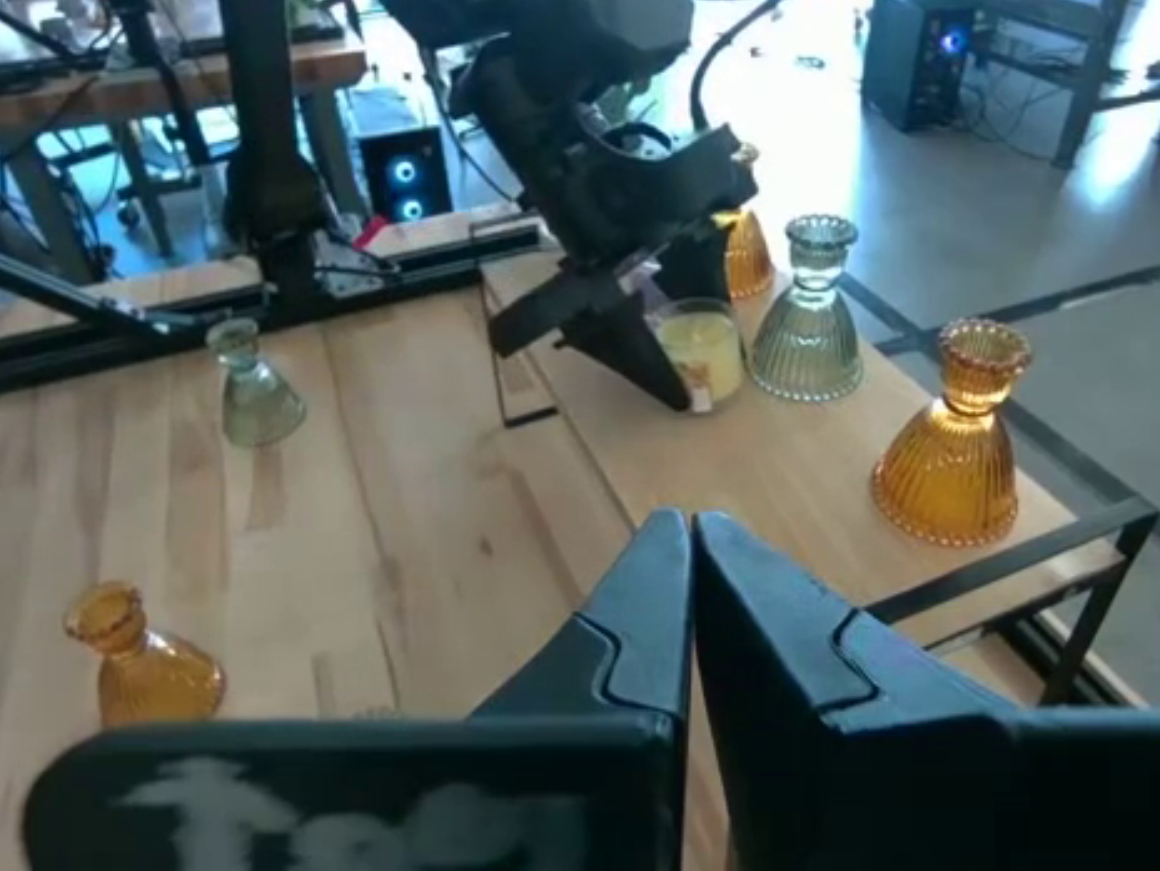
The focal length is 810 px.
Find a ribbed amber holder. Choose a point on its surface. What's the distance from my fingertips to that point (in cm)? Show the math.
Where the fingertips would meet: pixel (701, 559), depth ≈ 10.9 cm
Ribbed amber holder: pixel (944, 492), depth ≈ 36.6 cm
Forward = object depth - fingertip depth = 36.6 - 10.9 = 25.7 cm
Right of the fingertips ≈ 13.5 cm
Down from the fingertips ≈ 1.4 cm
Total distance = √(forward² + right² + down²) = √(25.7² + 13.5² + 1.4²) = 29.1 cm
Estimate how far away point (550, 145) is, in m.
0.401
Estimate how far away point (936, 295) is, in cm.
243.4
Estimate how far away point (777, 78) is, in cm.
393.4
